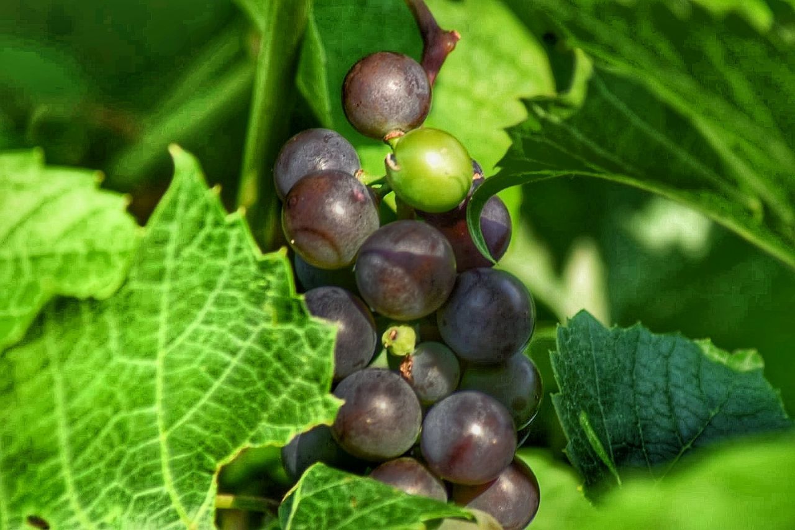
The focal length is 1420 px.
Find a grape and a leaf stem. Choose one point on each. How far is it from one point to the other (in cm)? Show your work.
Grape: pixel (405, 269), depth ≈ 22.4 cm
Leaf stem: pixel (246, 503), depth ≈ 24.4 cm
Gap across the image ≈ 4.8 cm
Depth gap = 24.4 - 22.4 = 2.0 cm
Straight-line distance = √(gap across the image² + depth gap²) = √(4.8² + 2.0²) = 5.2 cm
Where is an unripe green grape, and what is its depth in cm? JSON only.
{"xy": [429, 170], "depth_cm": 22.6}
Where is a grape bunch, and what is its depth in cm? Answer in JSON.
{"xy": [410, 303], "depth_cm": 22.8}
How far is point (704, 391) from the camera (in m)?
0.26
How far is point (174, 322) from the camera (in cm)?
22.1
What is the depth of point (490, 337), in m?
0.23
